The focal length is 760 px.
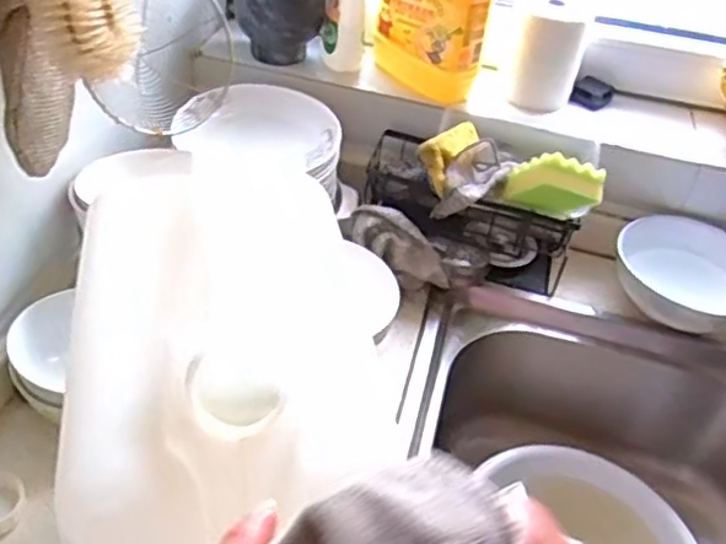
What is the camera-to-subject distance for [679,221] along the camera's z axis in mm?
840

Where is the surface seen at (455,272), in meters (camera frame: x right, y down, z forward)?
(0.095, -0.001, 0.806)

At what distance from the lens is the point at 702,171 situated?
2.706ft

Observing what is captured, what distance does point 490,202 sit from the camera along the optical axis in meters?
0.798

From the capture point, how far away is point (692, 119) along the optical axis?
876 mm

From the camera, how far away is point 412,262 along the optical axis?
784 millimetres

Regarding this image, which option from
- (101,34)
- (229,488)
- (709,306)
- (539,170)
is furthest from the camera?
(709,306)

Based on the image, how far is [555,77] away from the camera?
2.792ft

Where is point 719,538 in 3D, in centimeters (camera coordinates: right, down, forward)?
(36.6, 27.3, 83.4)

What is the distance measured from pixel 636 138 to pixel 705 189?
9.8cm

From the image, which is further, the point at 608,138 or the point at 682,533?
the point at 608,138

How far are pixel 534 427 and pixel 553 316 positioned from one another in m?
0.138

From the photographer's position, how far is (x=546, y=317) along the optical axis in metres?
0.844

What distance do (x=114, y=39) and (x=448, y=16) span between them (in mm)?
455

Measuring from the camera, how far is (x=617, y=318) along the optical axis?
826 mm

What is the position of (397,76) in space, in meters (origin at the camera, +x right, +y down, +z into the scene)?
(0.040, -0.228, 0.877)

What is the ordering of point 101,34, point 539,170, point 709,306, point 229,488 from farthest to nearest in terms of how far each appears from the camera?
point 709,306
point 539,170
point 101,34
point 229,488

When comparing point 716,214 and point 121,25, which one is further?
point 716,214

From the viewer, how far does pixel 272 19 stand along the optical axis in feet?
2.717

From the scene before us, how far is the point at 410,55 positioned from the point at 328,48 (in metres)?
0.105

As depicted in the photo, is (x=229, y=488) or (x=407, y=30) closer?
(x=229, y=488)

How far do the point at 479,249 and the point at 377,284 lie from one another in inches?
6.37

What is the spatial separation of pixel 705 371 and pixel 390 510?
2.271 ft
